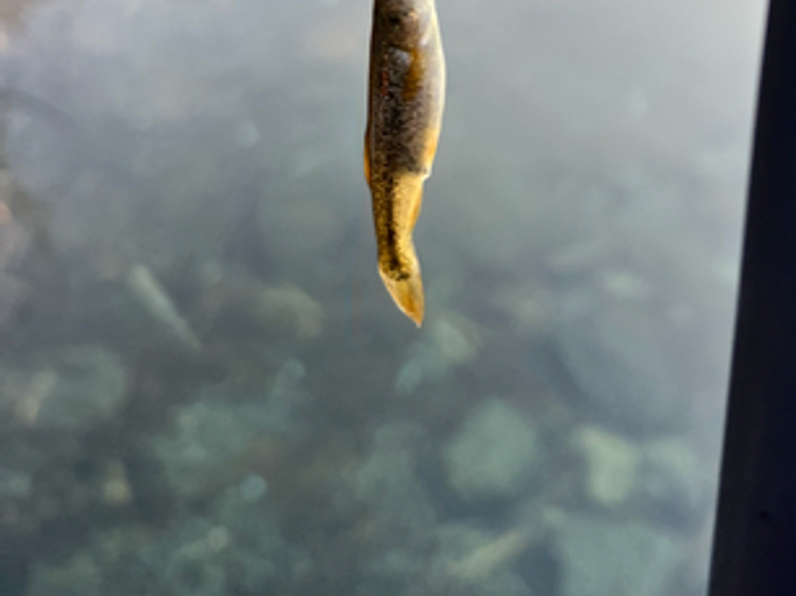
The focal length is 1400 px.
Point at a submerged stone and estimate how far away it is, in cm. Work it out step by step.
Location: (612, 566)
Opposite edges: (550, 542), (669, 584)
Apparent size = √((669 - 550)² + (584 - 542)²) = 126 px
Actual size ≈ 10.0 cm
Distance from the camera = focal length × actual size / apparent size = 1400 × 10.0 / 126 = 111.1 cm
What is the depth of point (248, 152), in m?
1.585
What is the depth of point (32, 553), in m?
1.073
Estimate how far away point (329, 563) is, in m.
1.085
